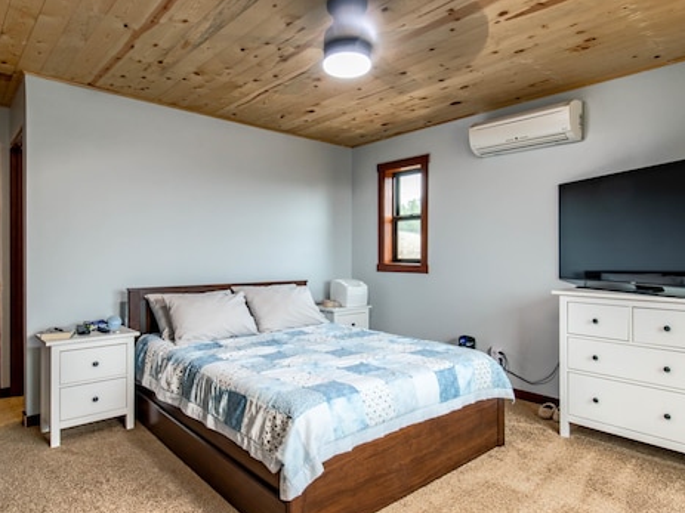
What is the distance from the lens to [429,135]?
4.51 metres

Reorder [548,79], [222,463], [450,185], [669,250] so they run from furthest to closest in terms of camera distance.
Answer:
[450,185] > [548,79] > [669,250] > [222,463]

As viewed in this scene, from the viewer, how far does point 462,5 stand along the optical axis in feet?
7.61

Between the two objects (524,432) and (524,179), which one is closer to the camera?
(524,432)

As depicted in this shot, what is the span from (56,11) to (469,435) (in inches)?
125

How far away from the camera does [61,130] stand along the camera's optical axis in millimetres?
3303

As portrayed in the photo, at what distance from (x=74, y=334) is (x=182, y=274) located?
1.04 m

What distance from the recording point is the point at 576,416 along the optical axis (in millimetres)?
3024

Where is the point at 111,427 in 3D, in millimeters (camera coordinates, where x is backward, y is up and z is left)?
(-3164, -1192, 1602)

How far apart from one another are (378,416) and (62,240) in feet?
8.53

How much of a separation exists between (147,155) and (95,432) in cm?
210

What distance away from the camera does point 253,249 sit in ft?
14.5

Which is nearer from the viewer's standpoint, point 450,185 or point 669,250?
point 669,250

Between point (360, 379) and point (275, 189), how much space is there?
2.73m

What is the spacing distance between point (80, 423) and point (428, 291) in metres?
3.07

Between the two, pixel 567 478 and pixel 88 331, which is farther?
pixel 88 331

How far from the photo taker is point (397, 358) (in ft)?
9.01

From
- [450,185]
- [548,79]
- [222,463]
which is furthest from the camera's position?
[450,185]

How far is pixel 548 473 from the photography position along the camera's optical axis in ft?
8.37

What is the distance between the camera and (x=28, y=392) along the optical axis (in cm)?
317

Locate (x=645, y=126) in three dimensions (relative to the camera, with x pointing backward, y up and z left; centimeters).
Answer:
(-319, 86, -202)

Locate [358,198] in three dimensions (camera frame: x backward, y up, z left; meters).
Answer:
(-5.24, 0.64, -0.18)

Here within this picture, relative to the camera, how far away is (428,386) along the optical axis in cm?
245
